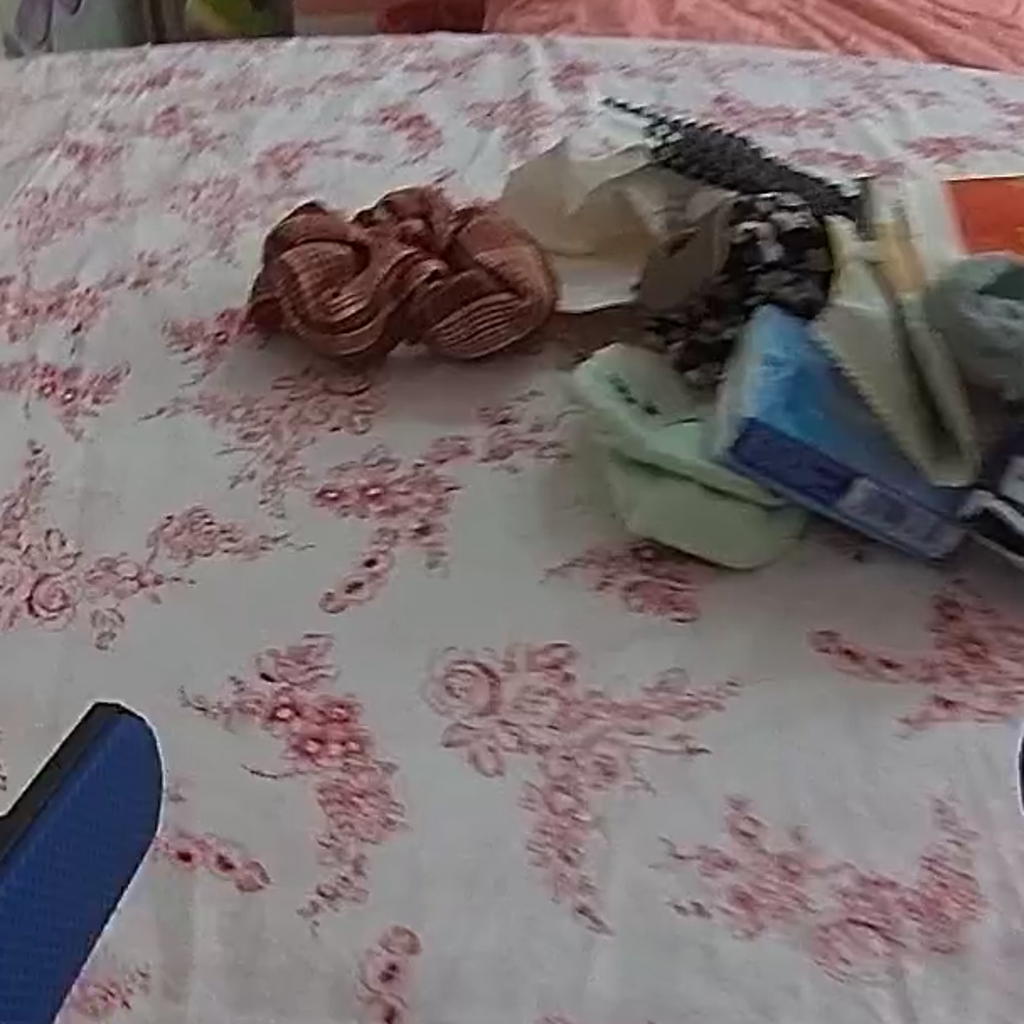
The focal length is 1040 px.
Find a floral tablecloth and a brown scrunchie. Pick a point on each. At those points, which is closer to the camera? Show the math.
Floral tablecloth: at (93, 524), depth ≈ 27.0 cm
Brown scrunchie: at (405, 293), depth ≈ 31.8 cm
Compare the depths: 27.0 < 31.8
Closer: floral tablecloth
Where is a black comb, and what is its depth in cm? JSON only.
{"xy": [736, 157], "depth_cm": 37.0}
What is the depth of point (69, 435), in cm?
29.8
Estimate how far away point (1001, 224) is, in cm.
33.2
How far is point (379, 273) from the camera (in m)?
0.316
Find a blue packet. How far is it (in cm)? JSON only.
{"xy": [831, 453], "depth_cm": 25.9}
